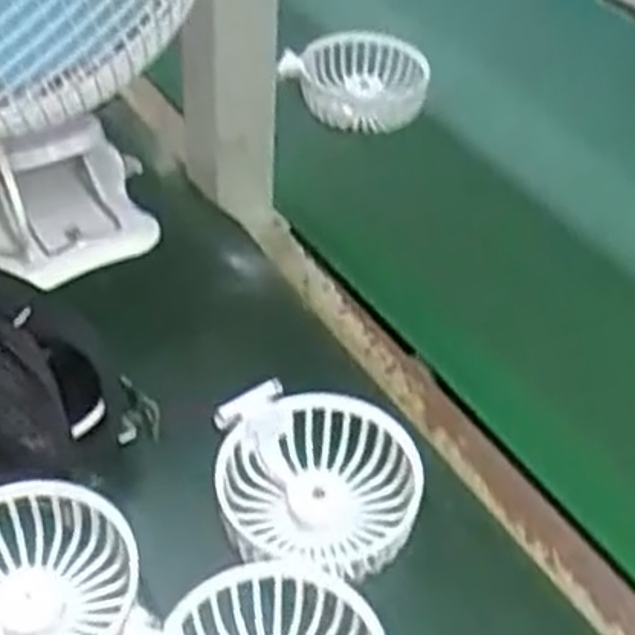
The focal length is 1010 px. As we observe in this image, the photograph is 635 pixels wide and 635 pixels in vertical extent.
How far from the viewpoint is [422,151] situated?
2.270ft

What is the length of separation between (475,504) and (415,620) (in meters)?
0.07

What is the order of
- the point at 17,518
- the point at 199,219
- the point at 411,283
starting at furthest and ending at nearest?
1. the point at 411,283
2. the point at 199,219
3. the point at 17,518

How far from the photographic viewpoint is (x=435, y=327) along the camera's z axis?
681mm

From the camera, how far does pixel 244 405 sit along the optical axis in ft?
1.55

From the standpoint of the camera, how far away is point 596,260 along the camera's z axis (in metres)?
0.64

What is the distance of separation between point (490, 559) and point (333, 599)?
8.1 centimetres

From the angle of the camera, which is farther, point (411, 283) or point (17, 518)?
point (411, 283)

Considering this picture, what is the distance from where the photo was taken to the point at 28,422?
1.491 feet

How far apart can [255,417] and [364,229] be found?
10.58 inches

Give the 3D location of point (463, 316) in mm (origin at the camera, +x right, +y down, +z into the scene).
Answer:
(97, -1, 672)

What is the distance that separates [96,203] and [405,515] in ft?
0.86

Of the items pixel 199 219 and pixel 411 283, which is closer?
pixel 199 219

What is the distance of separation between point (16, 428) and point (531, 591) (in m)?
0.24

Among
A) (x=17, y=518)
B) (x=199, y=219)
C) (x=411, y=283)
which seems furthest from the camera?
(x=411, y=283)

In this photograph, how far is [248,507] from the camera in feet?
1.50

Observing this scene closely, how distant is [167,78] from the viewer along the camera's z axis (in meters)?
0.67

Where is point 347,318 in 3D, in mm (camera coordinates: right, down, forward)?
(17, 0, 555)

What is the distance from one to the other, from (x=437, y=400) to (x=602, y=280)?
17.3cm

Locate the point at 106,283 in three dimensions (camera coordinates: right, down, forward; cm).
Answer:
(-11.8, -2.0, 57.6)

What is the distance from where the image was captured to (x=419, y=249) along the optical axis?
69.3cm

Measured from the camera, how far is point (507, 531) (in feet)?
1.53
